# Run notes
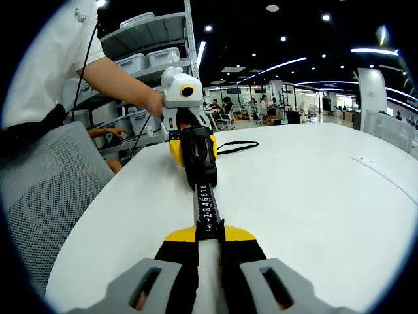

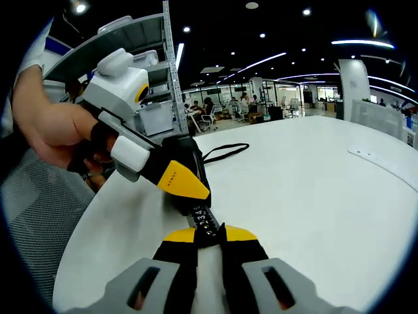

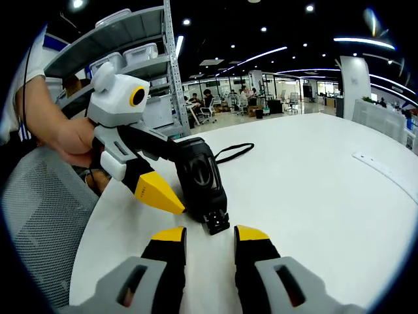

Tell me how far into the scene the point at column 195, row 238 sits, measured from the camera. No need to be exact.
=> 5 inches
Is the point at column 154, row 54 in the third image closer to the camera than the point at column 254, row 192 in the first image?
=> no
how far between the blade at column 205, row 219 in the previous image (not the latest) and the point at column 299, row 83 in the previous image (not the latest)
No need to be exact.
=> 290 inches
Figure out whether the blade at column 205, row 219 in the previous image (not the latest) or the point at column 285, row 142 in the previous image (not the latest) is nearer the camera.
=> the blade at column 205, row 219 in the previous image (not the latest)
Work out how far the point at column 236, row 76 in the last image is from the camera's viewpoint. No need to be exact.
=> 208 inches
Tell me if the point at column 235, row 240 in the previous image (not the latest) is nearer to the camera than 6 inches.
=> yes
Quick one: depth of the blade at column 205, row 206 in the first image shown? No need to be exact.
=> 6 inches
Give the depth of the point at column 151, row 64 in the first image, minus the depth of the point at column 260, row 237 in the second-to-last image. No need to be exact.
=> 32 inches
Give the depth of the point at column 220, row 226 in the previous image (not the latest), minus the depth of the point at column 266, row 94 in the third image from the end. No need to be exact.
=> -209 inches
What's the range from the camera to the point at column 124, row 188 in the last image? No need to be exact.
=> 10 inches
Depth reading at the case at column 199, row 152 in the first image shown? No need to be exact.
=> 7 inches
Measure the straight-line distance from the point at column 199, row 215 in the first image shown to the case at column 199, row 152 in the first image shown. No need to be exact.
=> 3 inches
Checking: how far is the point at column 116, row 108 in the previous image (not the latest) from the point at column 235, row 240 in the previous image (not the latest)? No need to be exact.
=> 6 inches
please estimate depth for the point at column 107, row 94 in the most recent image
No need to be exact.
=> 4 inches
